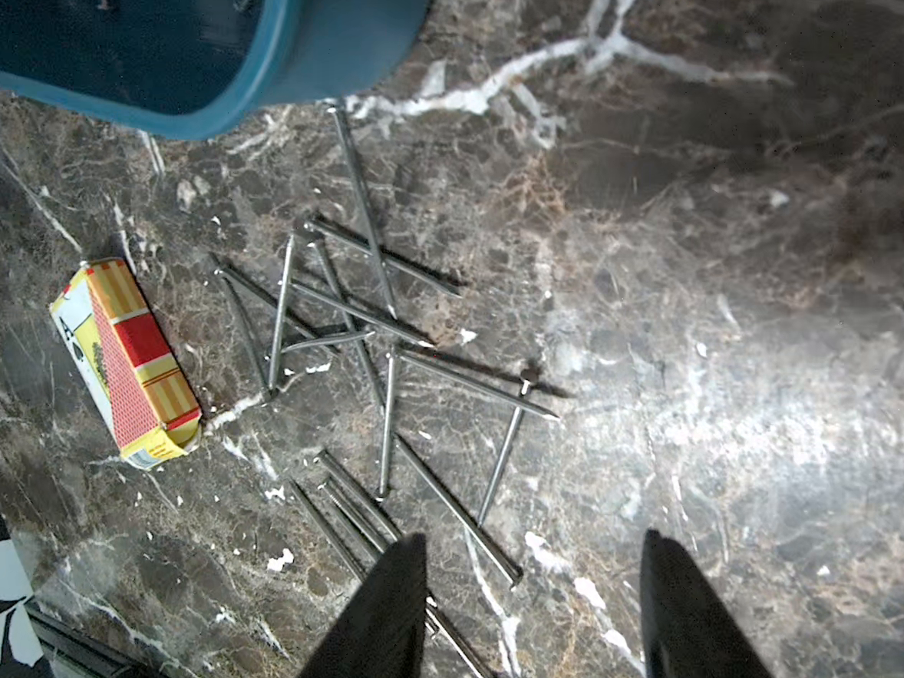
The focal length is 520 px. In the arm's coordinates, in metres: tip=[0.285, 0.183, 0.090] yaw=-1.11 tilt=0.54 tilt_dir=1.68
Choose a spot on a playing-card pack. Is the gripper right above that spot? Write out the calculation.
Playing-card pack: pixel (128, 361)
Where the gripper would land: (654, 374)
Gap right in the image ≈ -0.270 m
Gap up in the image ≈ -0.050 m (measured in the arm's xy plane; from this camera angle, the point appears above the landing spot)
Image right, in the arm's axes = (cos(yaw), sin(yaw)) = (cos(-1.11), sin(-1.11)) = (0.445, -0.896)
Image up, in the arm's axes = (-sin(yaw), cos(yaw)) = (0.896, 0.445)
Move = gap right · image right + gap up · image up = -0.270 · (0.445, -0.896) + (-0.050) · (0.896, 0.445) = (-0.165, 0.220) m
New position = tip + move = (0.285, 0.183) + (-0.165, 0.220) = (0.120, 0.403) m
Distance to move = √((-0.165)² + 0.220²) = 0.275 m
Lined up (within 0.02 m)? 0.275 ≥ 0.02, so no
